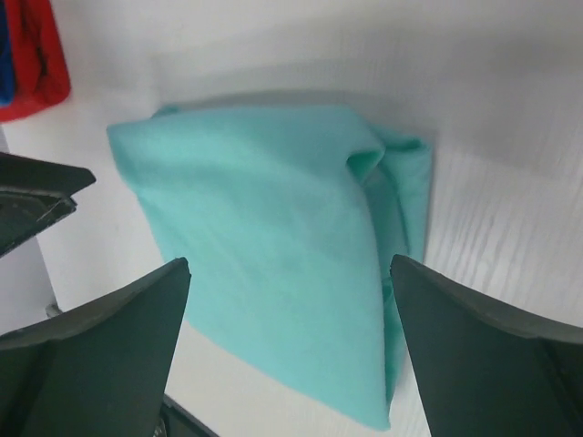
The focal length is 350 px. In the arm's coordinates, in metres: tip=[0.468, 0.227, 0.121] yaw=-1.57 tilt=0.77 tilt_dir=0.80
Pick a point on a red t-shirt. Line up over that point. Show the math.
Red t-shirt: at (32, 63)
Going straight down, the gripper lands at: (373, 208)
Offset right in the picture ≈ -0.388 m
Offset up in the picture ≈ 0.094 m
Picture right, in the arm's axes = (cos(yaw), sin(yaw)) = (cos(-1.57), sin(-1.57)) = (0.001, -1.000)
Picture up, in the arm's axes = (-sin(yaw), cos(yaw)) = (1.000, 0.001)
Move = offset right × picture right + offset up × picture up = -0.388 × (0.001, -1.000) + 0.094 × (1.000, 0.001) = (0.094, 0.388) m
New position = tip + move = (0.468, 0.227) + (0.094, 0.388) = (0.562, 0.615) m
Length of the move = √(0.094² + 0.388²) = 0.399 m
Already lined up (within 0.02 m)? 0.399 ≥ 0.02, so no
